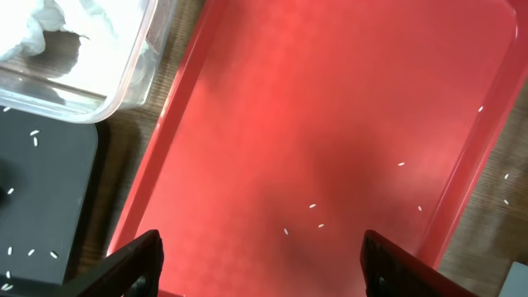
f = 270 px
Getting the TCP in line with the red tray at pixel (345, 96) takes 8 cm right and 1 cm up.
The forward offset of the red tray from the gripper's fingertips along the gripper's axis is 17 cm.
